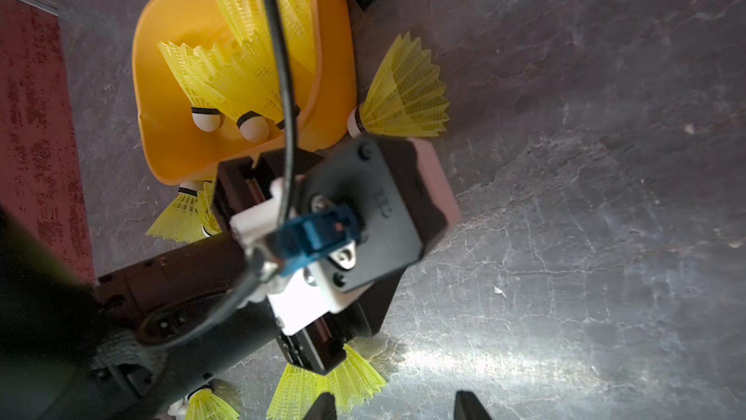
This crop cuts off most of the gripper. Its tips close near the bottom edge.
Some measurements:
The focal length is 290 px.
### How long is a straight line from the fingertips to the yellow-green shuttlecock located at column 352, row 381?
approximately 0.153 meters

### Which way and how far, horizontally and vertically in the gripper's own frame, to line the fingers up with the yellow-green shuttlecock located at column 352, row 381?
left by 0.035 meters; down by 0.109 meters

